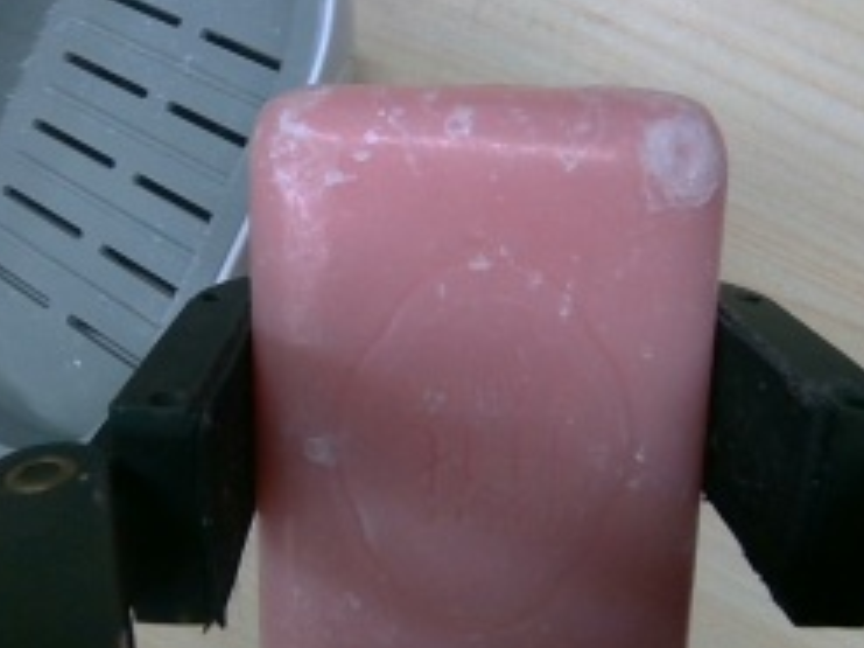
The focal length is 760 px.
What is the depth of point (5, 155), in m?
0.172
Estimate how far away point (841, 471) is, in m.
0.069
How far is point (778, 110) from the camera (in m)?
0.182
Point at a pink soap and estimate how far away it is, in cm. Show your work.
Pixel: (484, 222)
Opposite edges: (260, 395), (704, 395)
Size in pixels = 704 - 260 = 444 px
Physical size ≈ 4.8 cm
Distance = focal length × physical size / size in pixels = 760 × 4.8 / 444 = 8.2 cm
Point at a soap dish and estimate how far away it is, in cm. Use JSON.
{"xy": [68, 99], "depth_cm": 16.9}
